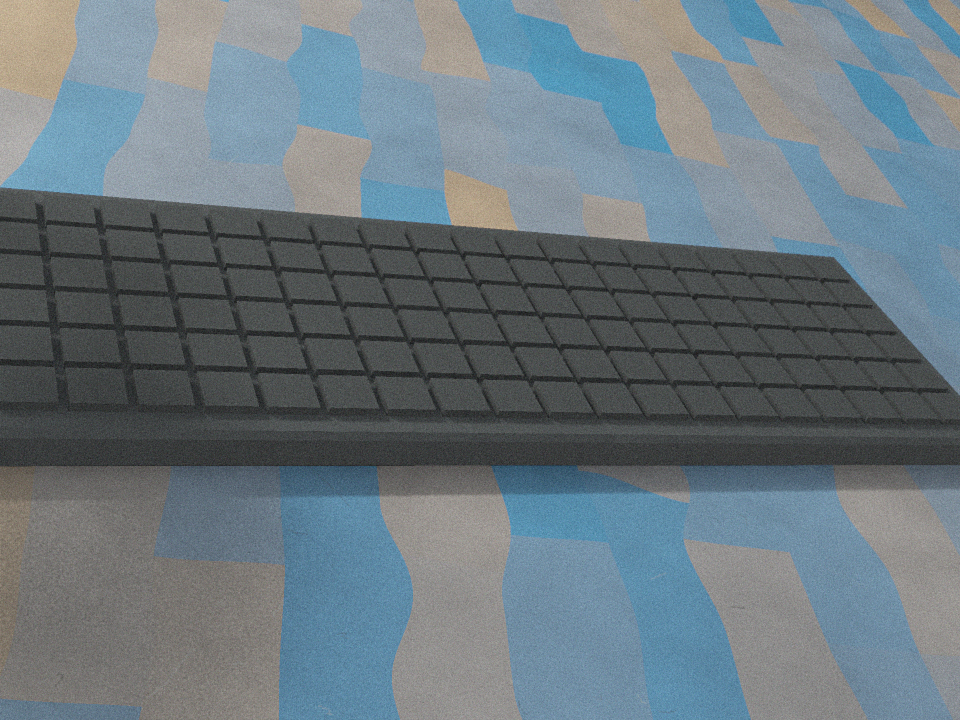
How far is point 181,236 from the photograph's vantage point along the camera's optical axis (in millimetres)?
445

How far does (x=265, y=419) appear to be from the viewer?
38.5 centimetres

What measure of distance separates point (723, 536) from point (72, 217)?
242mm

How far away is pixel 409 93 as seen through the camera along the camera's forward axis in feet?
2.096

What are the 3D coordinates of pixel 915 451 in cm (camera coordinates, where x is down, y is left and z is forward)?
(3.4, -16.4, 48.7)

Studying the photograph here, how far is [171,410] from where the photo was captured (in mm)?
374

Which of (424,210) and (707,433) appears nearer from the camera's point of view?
(707,433)

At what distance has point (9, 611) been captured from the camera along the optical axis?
0.320 metres

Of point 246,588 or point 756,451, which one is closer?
point 246,588

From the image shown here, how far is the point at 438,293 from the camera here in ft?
1.529

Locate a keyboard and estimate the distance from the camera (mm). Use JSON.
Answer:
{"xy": [435, 346], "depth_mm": 436}

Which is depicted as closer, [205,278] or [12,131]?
[205,278]

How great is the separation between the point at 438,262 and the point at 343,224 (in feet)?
0.126

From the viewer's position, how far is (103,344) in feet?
1.267

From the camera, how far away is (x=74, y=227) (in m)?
0.431

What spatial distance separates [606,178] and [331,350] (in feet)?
0.819

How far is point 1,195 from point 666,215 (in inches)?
12.03

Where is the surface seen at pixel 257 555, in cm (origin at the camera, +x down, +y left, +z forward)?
(5.4, 6.2, 35.9)
